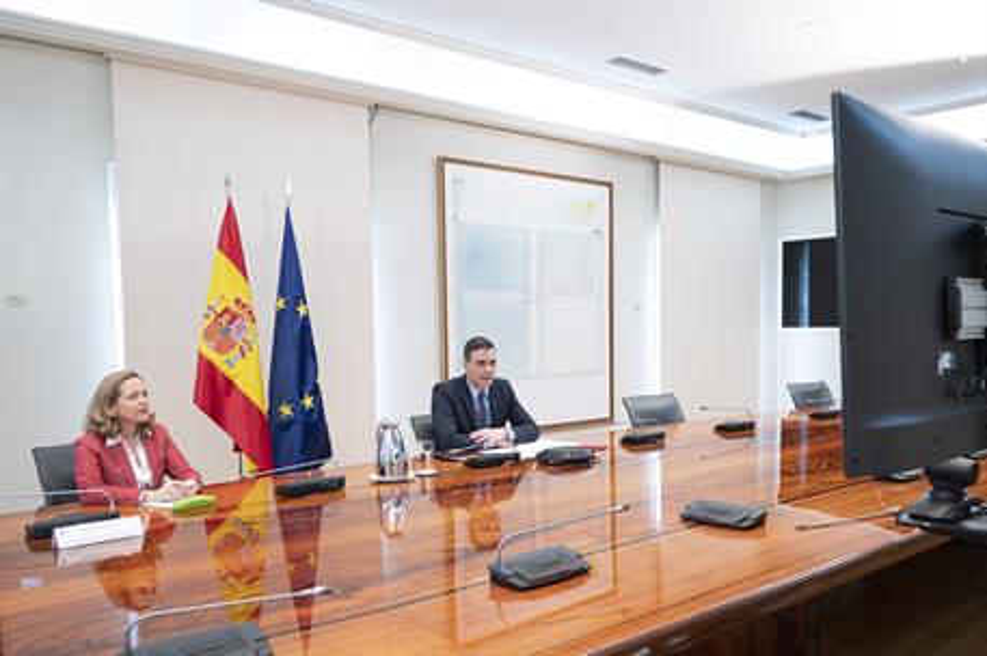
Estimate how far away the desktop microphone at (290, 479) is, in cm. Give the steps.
Edge pixels: (245, 478), (336, 464)
Actual size across the view ≈ 27.1 cm
Size in pixels = √((336 - 245)² + (478 - 464)²) = 92 px
Focal length ≈ 730 px
Distance from the camera = focal length · actual size / size in pixels = 730 · 27.1 / 92 = 215.0 cm
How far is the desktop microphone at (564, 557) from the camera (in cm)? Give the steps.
Edge pixels: (497, 545), (628, 509)
Actual size across the view ≈ 24.0 cm
Size in pixels = √((628 - 497)² + (545 - 509)²) = 136 px
Distance from the camera = focal length · actual size / size in pixels = 730 · 24.0 / 136 = 128.8 cm
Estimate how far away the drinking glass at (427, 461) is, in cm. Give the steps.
Edge pixels: (426, 440), (426, 477)
Actual size across the view ≈ 13.3 cm
Size in pixels = 477 - 440 = 37 px
Distance from the camera = focal length · actual size / size in pixels = 730 · 13.3 / 37 = 262.4 cm
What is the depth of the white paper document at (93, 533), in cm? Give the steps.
Edge pixels: (52, 540), (144, 524)
Actual size across the view ≈ 21.3 cm
Size in pixels = √((144 - 52)² + (540 - 524)²) = 93 px
Distance from the camera = focal length · actual size / size in pixels = 730 · 21.3 / 93 = 167.2 cm
